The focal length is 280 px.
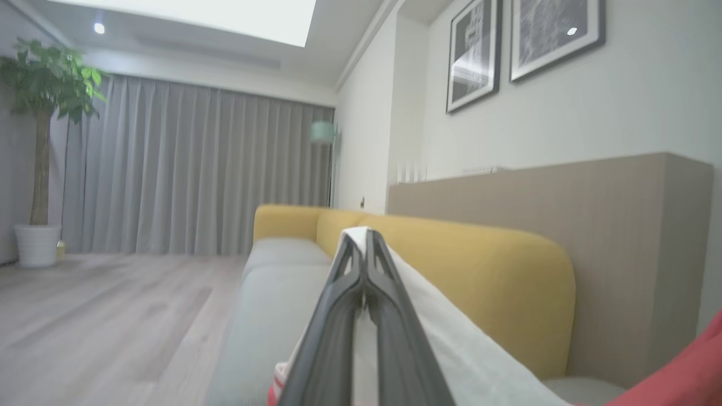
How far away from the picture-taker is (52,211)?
274.0 cm

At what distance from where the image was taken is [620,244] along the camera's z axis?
656mm

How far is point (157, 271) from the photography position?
2517mm

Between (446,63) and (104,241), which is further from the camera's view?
(104,241)

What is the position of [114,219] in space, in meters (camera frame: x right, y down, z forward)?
(-2.872, 0.053, 3.117)

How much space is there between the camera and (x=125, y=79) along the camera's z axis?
3102mm

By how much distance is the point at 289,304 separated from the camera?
0.95 m

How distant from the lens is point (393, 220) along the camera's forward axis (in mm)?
1322

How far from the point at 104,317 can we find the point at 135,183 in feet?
7.45

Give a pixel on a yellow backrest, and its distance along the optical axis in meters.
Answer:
(479, 260), 0.710 meters

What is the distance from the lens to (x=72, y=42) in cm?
288.3

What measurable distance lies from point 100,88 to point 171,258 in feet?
6.99

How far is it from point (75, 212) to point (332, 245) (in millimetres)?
3162

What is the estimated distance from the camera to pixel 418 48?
81.87 inches

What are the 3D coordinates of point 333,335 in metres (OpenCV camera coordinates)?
(-0.006, 0.028, 0.065)

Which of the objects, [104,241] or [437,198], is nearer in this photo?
[437,198]

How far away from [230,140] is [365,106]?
1.93 metres

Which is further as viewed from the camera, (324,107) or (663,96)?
(324,107)
